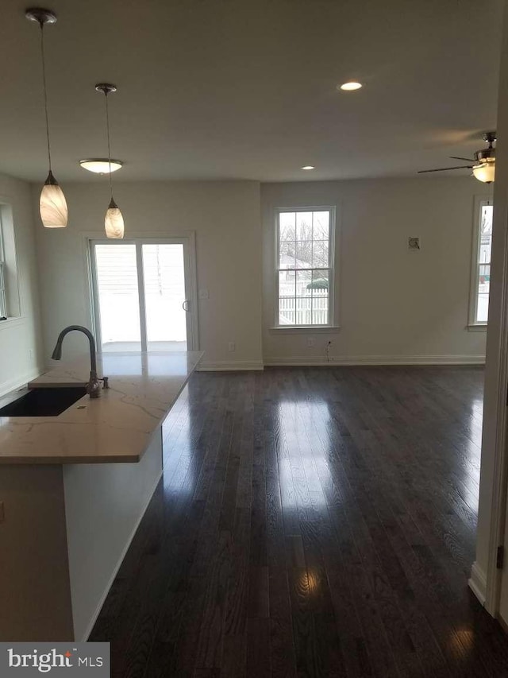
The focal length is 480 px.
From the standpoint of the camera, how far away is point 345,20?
7.42 feet

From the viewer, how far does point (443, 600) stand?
2211 mm

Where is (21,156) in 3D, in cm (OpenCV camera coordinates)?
(-236, -186, 489)

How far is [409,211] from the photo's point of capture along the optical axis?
6887 millimetres

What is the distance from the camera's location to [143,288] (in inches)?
269

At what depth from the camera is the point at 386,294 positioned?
23.2 feet

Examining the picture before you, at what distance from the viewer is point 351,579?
93.5 inches

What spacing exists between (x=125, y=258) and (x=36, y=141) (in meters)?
2.62

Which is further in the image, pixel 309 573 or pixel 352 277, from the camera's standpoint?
pixel 352 277

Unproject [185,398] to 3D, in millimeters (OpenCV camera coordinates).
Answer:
(-807, 700, 5656)

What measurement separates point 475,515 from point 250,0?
300 centimetres

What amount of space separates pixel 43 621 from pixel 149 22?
8.54 ft

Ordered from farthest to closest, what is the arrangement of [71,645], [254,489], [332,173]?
[332,173] > [254,489] > [71,645]

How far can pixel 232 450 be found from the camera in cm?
406

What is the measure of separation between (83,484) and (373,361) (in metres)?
5.79

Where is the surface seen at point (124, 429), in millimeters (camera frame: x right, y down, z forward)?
(-528, 368, 1957)

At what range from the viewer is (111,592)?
2301 millimetres

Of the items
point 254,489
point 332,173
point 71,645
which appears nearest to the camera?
point 71,645

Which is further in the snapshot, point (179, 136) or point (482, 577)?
point (179, 136)

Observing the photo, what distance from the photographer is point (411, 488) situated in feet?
10.9

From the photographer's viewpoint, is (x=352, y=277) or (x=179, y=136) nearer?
(x=179, y=136)

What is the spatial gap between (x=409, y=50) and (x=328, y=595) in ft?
9.29

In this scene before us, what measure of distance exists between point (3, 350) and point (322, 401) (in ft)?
13.0
